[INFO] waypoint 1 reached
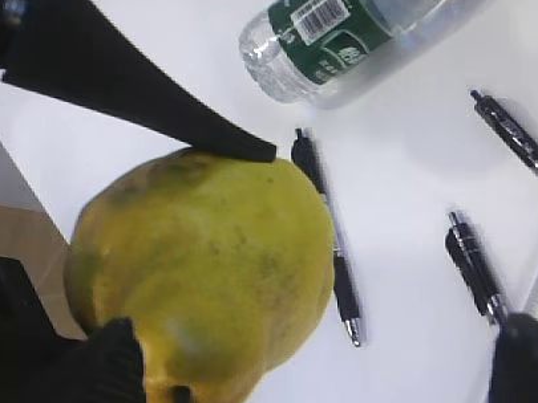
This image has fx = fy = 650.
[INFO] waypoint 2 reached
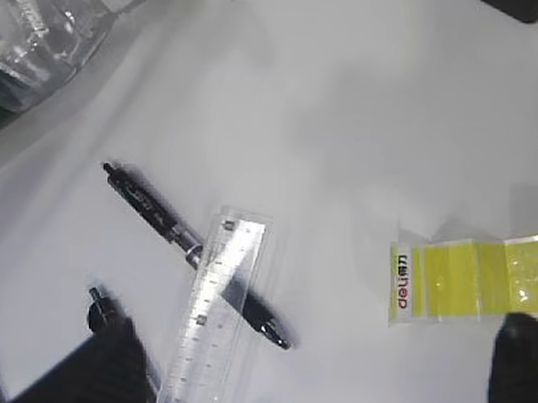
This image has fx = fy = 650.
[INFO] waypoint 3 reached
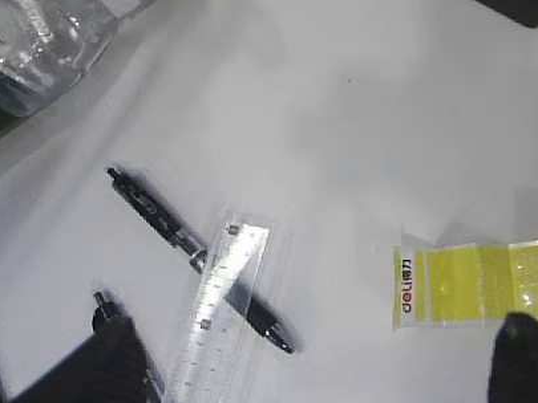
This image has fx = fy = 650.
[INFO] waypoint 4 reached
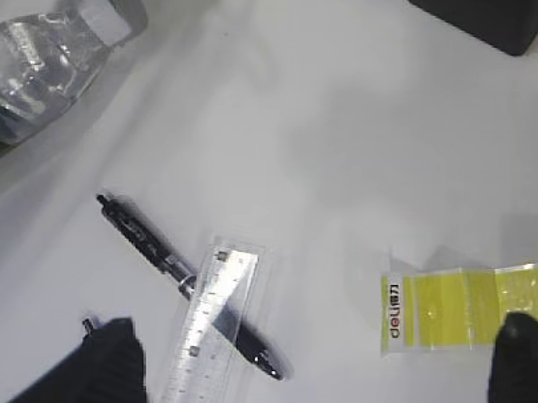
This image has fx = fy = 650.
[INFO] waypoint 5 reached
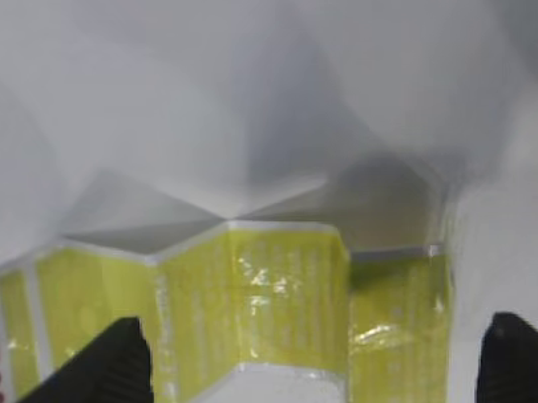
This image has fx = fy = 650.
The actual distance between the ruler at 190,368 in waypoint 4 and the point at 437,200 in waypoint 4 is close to 16 cm.
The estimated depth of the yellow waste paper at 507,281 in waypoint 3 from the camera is 30 cm.
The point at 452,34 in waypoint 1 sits 38 cm from the camera.
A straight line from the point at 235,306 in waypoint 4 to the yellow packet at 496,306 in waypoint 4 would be 13 cm long.
